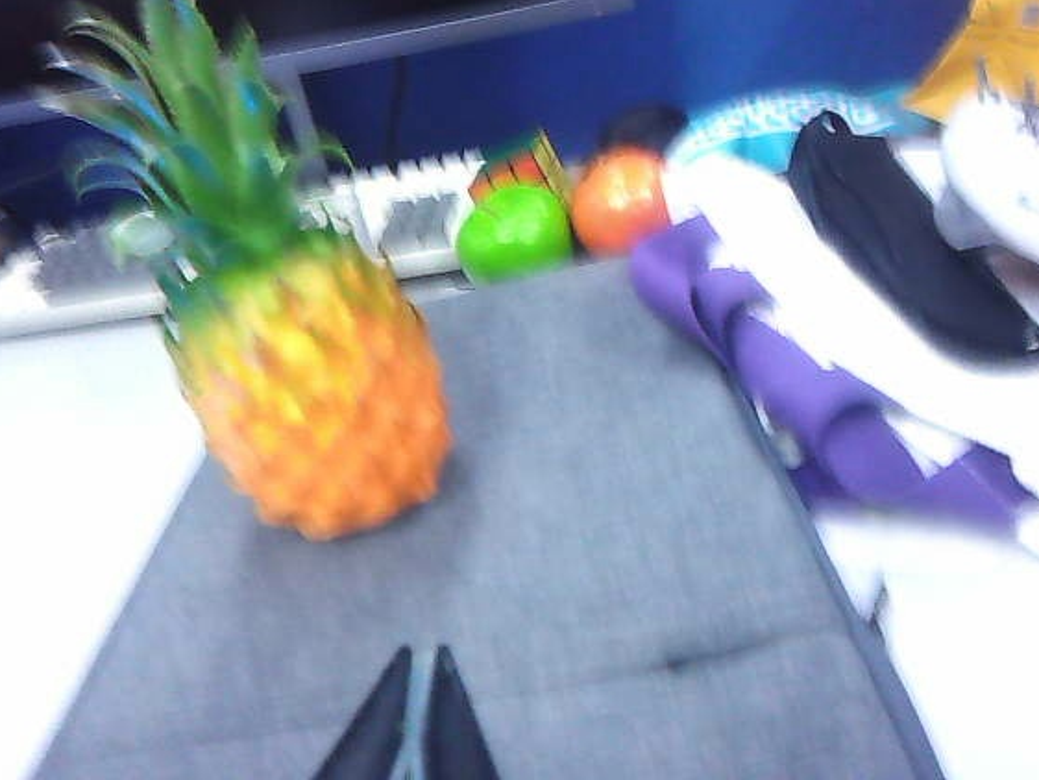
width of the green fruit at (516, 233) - 7 centimetres
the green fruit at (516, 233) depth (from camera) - 54 centimetres
